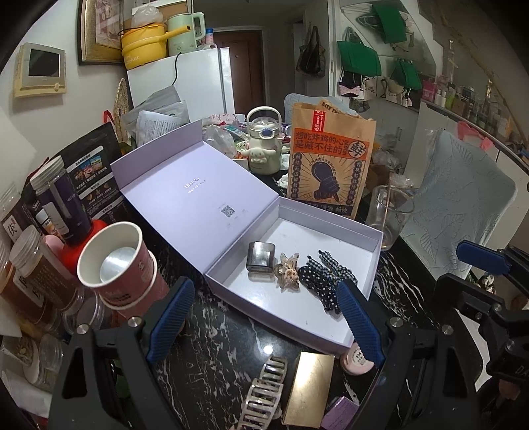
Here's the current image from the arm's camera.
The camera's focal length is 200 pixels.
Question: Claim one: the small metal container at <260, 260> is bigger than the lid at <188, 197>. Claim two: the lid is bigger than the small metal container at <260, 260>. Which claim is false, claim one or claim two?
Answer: claim one

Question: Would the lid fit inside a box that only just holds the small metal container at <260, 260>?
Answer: no

